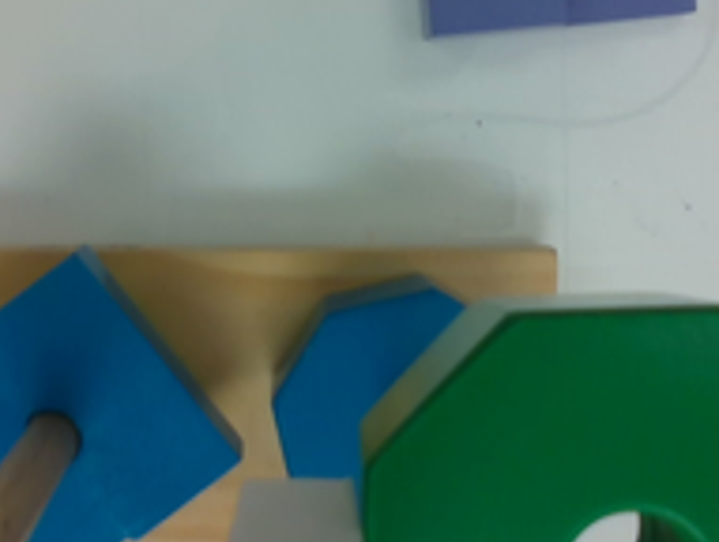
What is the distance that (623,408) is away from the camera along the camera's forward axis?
10.9 cm

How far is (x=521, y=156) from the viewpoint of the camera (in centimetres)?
35.0

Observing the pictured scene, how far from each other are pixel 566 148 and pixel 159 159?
0.123 meters

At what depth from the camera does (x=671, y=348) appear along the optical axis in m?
0.109

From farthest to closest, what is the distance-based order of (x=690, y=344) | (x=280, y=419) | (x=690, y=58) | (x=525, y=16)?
(x=690, y=58)
(x=525, y=16)
(x=280, y=419)
(x=690, y=344)

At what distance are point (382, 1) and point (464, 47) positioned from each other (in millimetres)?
28

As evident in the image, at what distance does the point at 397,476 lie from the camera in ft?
0.362

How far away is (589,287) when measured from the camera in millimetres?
357

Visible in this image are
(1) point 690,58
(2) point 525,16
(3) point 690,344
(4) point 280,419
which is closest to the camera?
(3) point 690,344

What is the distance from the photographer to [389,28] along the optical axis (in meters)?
0.342

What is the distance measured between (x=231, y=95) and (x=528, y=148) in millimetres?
91

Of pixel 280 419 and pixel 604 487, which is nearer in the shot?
pixel 604 487

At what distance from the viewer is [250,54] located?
341 millimetres

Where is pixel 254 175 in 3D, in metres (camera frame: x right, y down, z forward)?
(-0.032, -0.029, 0.346)

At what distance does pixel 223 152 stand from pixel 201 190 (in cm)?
1.3

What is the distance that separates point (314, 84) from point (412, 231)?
2.11 inches

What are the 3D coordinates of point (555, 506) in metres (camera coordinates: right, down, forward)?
(0.018, 0.022, 0.111)

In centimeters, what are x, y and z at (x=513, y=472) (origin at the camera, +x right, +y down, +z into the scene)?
(1.4, 1.9, 11.0)

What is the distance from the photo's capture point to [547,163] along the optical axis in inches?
13.81

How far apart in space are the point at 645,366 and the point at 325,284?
0.226m

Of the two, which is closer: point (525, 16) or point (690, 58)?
point (525, 16)

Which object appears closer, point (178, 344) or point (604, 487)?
point (604, 487)

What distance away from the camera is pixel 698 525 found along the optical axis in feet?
0.364
